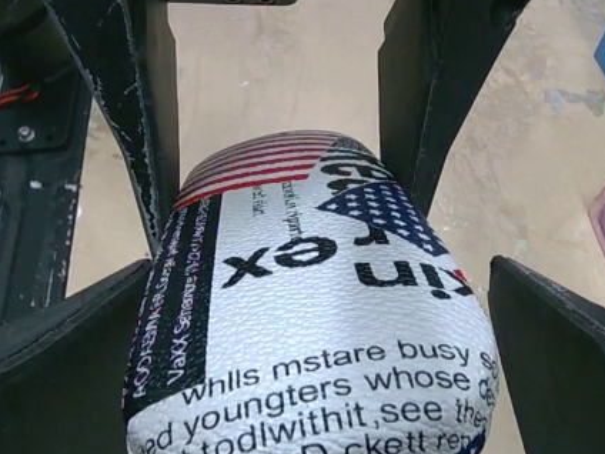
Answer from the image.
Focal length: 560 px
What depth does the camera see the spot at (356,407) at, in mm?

75 millimeters from the camera.

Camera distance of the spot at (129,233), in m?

Its depth is about 0.450 meters.

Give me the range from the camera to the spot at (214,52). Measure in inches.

The spot at (214,52) sits about 21.4 inches away.

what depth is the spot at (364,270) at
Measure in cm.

Around 9.5 centimeters.

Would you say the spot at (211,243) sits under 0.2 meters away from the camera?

Yes

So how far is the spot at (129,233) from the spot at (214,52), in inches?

About 8.1 inches.

